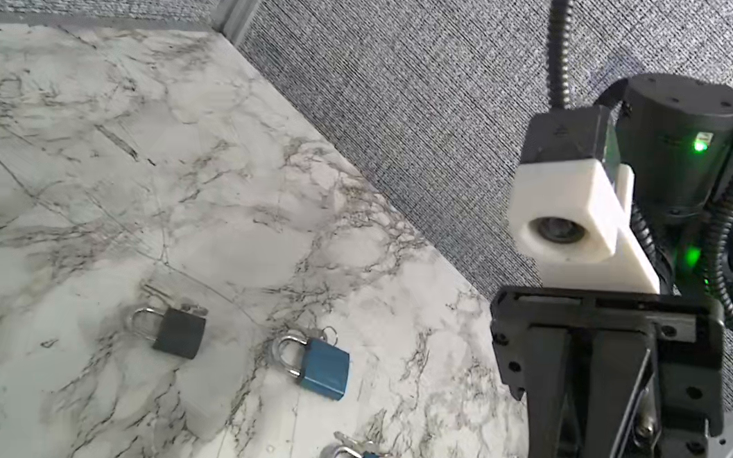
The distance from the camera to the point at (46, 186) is 408 millimetres.
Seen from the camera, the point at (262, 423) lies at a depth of 372 millimetres.
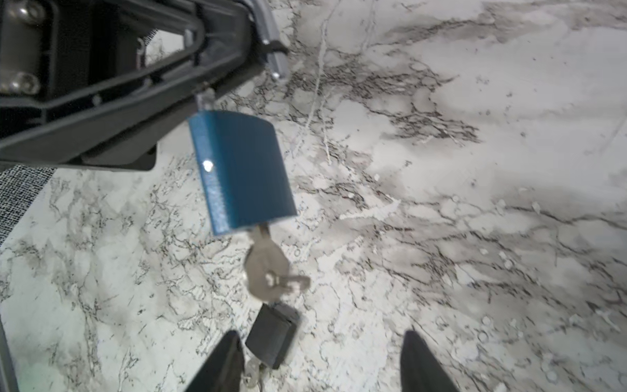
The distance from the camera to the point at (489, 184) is 221 millimetres.
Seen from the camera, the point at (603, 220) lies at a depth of 185 millimetres.
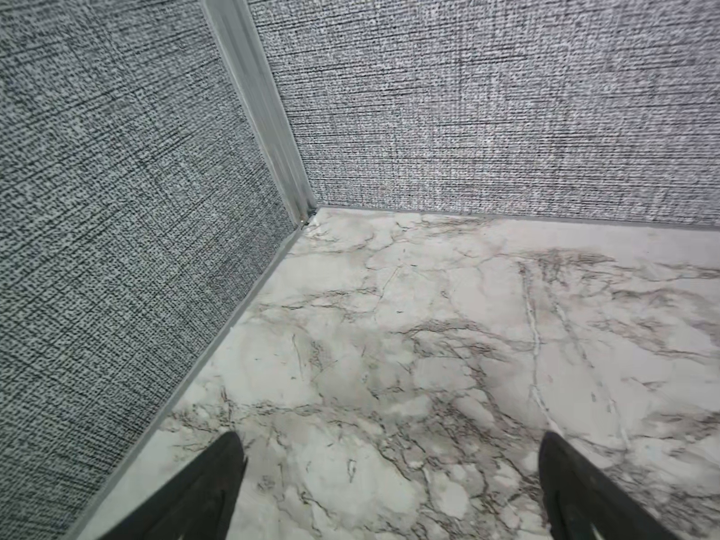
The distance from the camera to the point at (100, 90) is 324 millimetres.
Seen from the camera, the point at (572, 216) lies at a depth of 418 millimetres.
